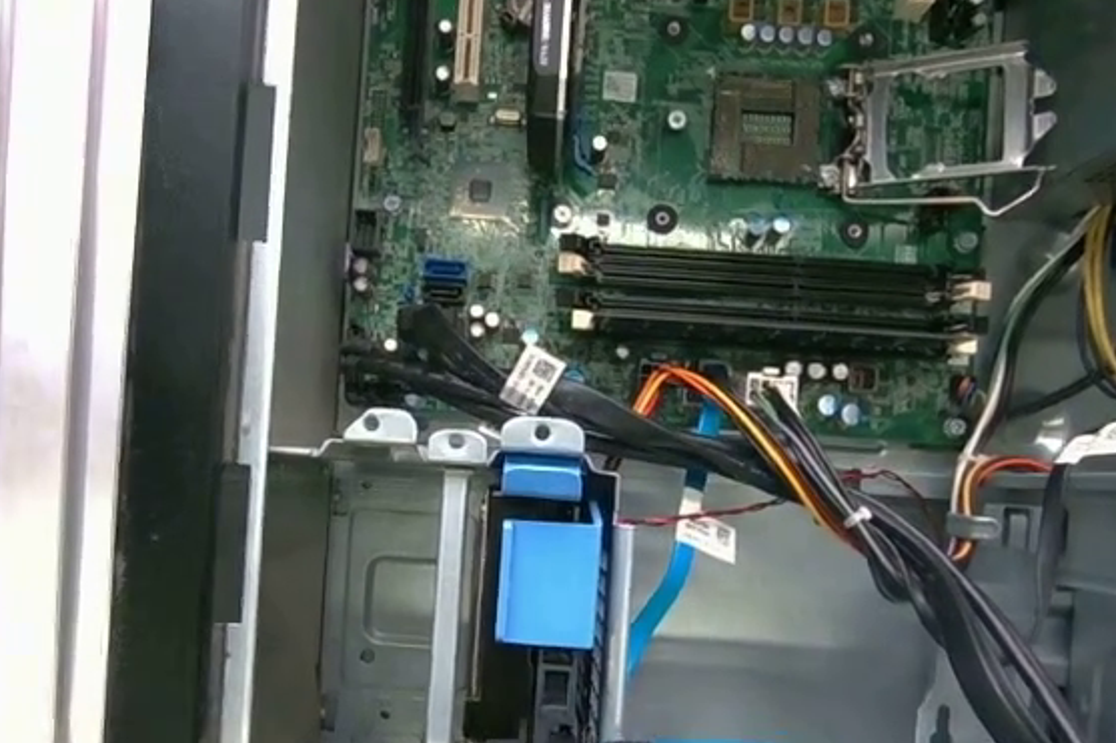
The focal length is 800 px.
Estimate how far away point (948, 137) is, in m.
0.303
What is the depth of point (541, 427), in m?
0.168
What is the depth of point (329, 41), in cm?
26.3
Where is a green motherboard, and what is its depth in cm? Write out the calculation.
Position in the image: (449, 191)
Opposite edges: (358, 168), (981, 220)
Size in the image = √((981 - 358)² + (220 - 168)²) = 625 px
True size ≈ 24.2 cm
Depth = focal length × true size / size in the image = 800 × 24.2 / 625 = 31.0 cm
